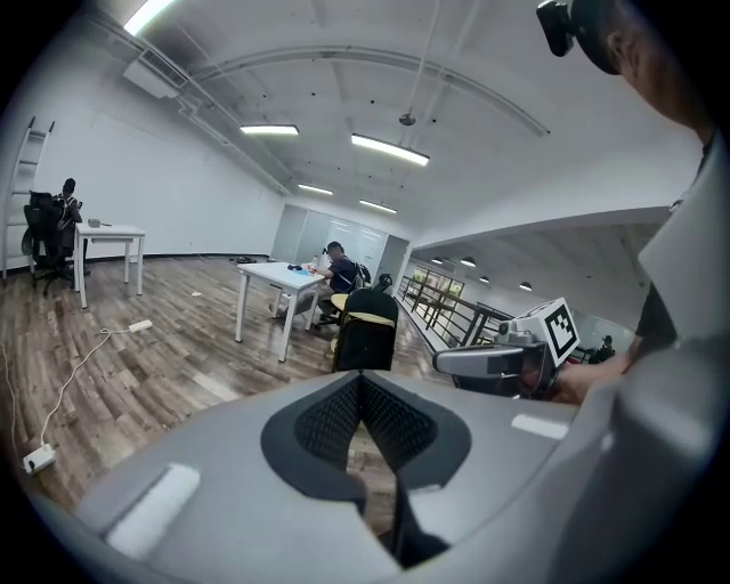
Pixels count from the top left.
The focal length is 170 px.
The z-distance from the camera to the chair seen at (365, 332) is 4.0ft.
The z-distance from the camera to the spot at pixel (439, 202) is 15.1ft.
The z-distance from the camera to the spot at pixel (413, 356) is 7.7ft.
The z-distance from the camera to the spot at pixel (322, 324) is 7.5ft.
